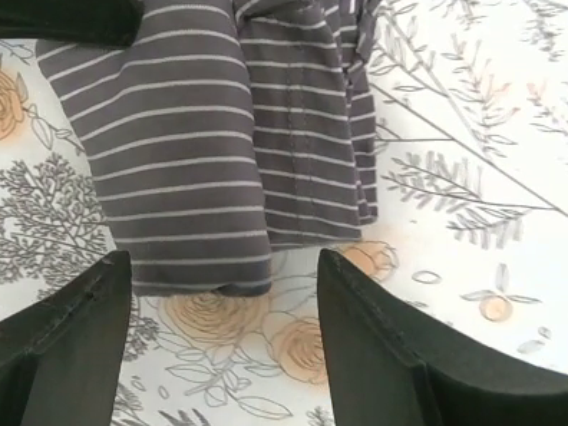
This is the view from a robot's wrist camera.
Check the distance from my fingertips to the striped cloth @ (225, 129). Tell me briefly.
0.036 m, roughly.

